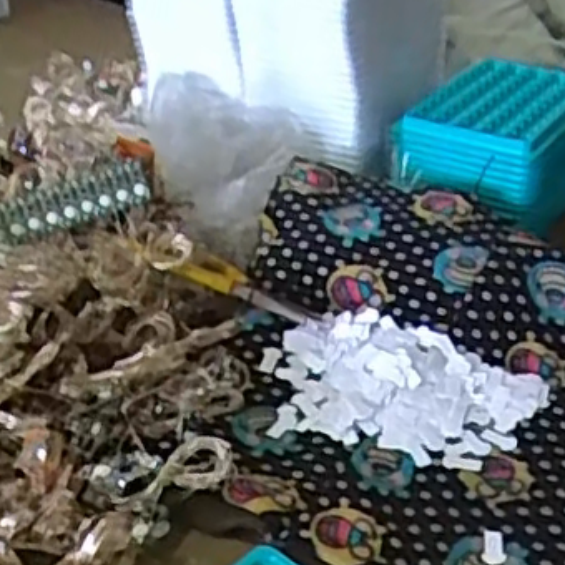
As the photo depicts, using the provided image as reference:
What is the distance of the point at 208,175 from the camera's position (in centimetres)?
60.1

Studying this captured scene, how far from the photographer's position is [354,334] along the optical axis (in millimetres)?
504

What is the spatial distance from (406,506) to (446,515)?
0.018 m

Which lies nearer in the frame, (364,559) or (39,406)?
(364,559)

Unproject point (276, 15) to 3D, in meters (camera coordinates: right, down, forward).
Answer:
(-0.003, -0.165, 0.607)

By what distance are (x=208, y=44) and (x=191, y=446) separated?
12.73 inches

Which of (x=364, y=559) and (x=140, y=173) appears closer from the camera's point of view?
(x=364, y=559)

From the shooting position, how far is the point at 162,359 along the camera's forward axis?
18.10 inches

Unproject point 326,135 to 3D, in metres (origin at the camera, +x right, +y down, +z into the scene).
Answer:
(0.029, -0.094, 0.624)

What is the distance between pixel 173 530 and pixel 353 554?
0.079m

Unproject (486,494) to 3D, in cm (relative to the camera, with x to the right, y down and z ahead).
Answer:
(8.9, 9.3, 41.5)

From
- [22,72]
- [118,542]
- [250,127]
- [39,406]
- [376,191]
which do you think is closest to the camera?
[118,542]

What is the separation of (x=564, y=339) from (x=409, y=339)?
0.081 m

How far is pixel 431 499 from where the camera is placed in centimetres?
41.7

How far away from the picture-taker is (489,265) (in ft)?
1.669

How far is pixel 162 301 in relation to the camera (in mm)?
528

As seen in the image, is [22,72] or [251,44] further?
[22,72]

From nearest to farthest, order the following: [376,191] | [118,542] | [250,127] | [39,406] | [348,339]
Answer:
1. [118,542]
2. [39,406]
3. [348,339]
4. [376,191]
5. [250,127]

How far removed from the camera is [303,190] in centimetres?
56.2

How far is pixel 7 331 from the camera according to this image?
1.453 feet

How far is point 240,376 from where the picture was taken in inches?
19.20

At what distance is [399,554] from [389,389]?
0.101 meters

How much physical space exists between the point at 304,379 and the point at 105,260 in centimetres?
12.0
